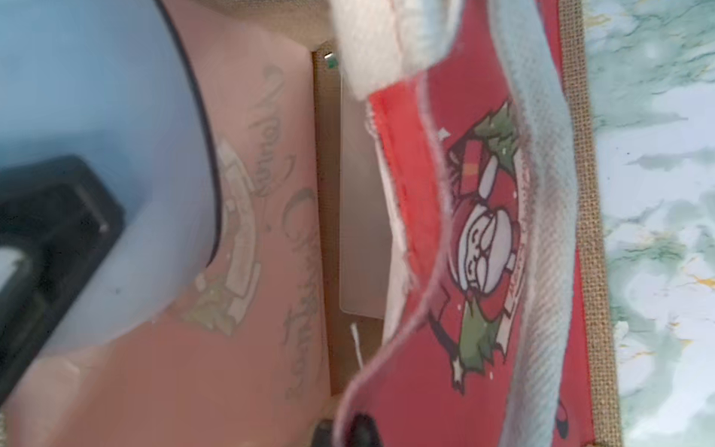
So which is further, pixel (389,445) or pixel (701,77)?
Options: pixel (701,77) | pixel (389,445)
pixel (701,77)
So which is further, pixel (54,38) or pixel (585,26)?
Options: pixel (54,38) | pixel (585,26)
pixel (585,26)
What depth does the camera see pixel (707,329) at?
Options: 0.140 m | 0.272 m | 0.529 m | 0.072 m
0.272 m
What depth would a depth sensor at the camera report for pixel (692,49)?
Options: 0.442 m | 0.726 m | 0.269 m
0.269 m
Guess how far pixel (609,145) is from the lens.
Options: 0.147 m | 0.284 m
0.284 m
Measure the straight-line distance from pixel (707,329) to pixel (389,445).
Options: 0.242 m | 0.059 m | 0.119 m
0.242 m
